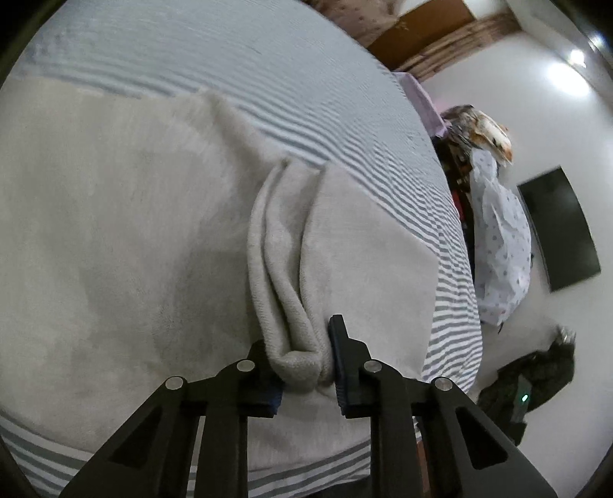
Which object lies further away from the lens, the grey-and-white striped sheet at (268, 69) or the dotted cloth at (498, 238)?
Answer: the dotted cloth
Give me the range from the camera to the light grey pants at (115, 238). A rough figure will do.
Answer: roughly 10 cm
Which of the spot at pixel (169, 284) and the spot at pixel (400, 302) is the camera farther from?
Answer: the spot at pixel (400, 302)
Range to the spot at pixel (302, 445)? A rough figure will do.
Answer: roughly 14 cm
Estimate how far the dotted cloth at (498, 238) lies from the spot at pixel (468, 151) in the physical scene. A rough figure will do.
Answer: roughly 79 cm
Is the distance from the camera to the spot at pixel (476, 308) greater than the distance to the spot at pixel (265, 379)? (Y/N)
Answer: Y
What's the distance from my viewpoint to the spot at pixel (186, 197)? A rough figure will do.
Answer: roughly 13 cm
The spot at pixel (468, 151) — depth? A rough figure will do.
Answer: roughly 143 cm
